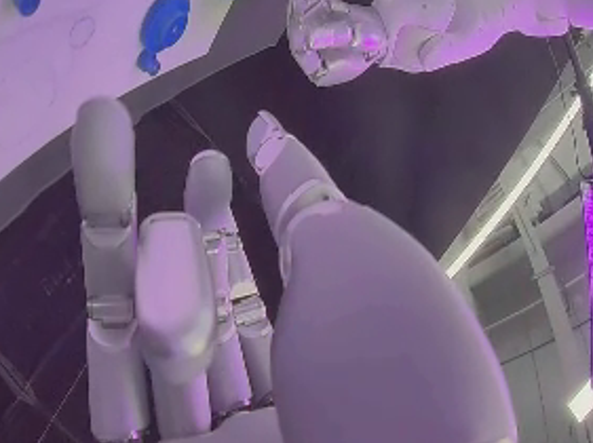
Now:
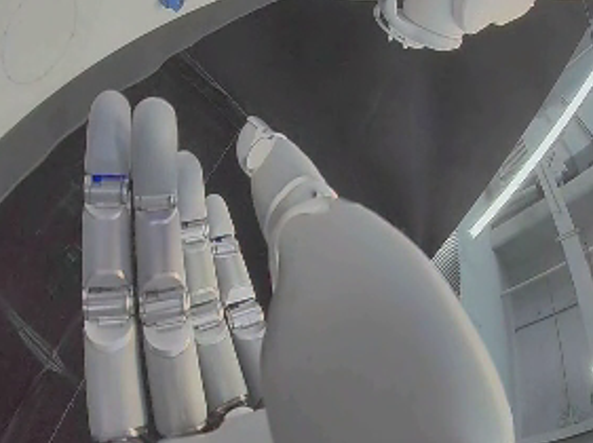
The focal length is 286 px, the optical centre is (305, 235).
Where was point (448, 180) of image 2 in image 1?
[423, 225]
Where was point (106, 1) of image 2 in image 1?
[85, 70]
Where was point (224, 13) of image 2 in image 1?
[203, 69]
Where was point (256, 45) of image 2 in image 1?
[236, 91]
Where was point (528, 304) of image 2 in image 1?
[506, 342]
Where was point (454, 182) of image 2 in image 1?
[429, 227]
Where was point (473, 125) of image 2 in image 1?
[448, 171]
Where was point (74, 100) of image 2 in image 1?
[53, 158]
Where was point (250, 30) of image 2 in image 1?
[231, 76]
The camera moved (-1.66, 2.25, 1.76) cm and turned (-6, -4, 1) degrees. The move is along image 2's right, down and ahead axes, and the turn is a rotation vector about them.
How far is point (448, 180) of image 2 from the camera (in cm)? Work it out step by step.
Same point in image 1: (423, 225)
Lens distortion: too large to triangulate
Estimated depth ≈ 122.0 cm
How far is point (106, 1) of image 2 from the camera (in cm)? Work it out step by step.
Same point in image 1: (85, 70)
Lens distortion: too large to triangulate
Estimated depth ≈ 16.7 cm
